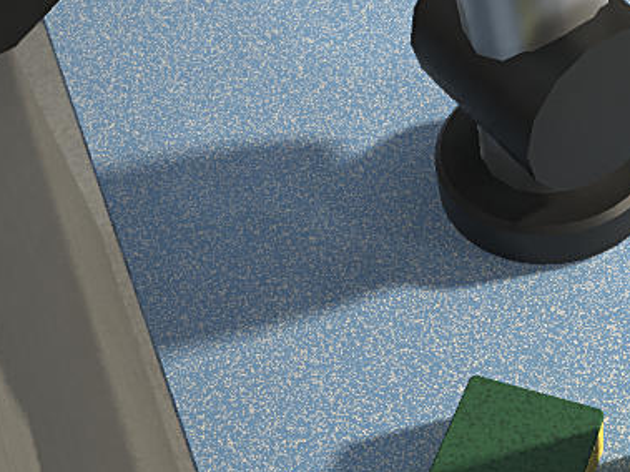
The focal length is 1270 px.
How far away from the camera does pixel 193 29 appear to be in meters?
0.931

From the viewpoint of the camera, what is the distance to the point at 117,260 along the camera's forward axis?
6.567 feet

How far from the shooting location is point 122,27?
0.945 m

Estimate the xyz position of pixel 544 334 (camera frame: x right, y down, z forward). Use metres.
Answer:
(0.130, 0.056, 0.710)

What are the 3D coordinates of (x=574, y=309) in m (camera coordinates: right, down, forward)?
(0.148, 0.042, 0.718)

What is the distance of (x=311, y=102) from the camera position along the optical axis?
2.831 feet

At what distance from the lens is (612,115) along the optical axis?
2.207ft

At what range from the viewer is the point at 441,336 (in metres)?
0.722

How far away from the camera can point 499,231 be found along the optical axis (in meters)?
0.727

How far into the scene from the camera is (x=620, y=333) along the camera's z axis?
70.2 centimetres

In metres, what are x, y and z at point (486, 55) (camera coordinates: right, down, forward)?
(0.090, -0.095, 0.666)

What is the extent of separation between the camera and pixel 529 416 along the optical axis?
2.090 ft
